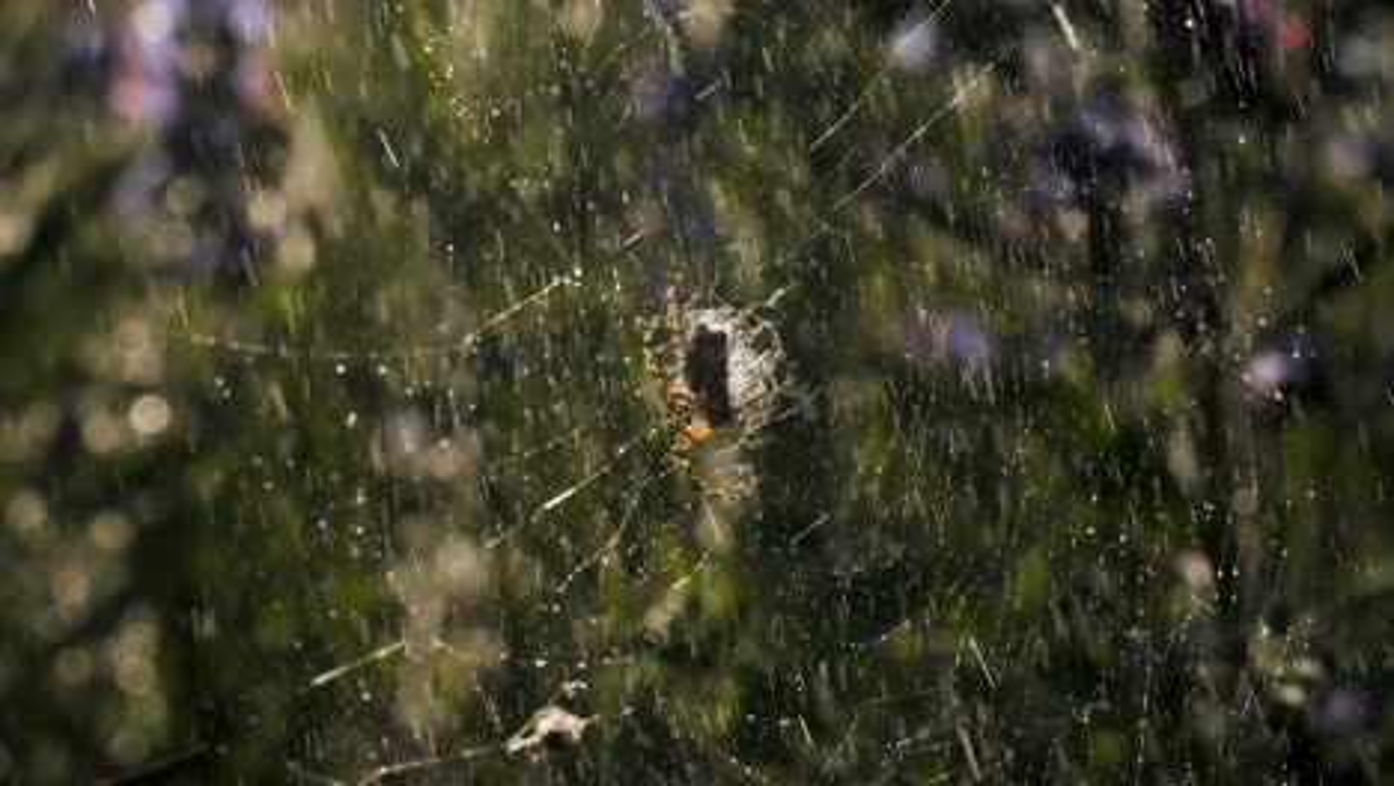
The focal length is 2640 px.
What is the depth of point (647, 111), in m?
0.449
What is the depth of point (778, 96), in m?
0.437
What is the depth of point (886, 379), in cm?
43.3
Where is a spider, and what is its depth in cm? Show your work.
Pixel: (698, 388)
Edges: (674, 284), (722, 498)
Size in the image = √((722 - 674)² + (498 - 284)²) = 219 px
Actual size ≈ 3.8 cm
Distance from the camera = focal length · actual size / size in the image = 2640 · 3.8 / 219 = 45.8 cm
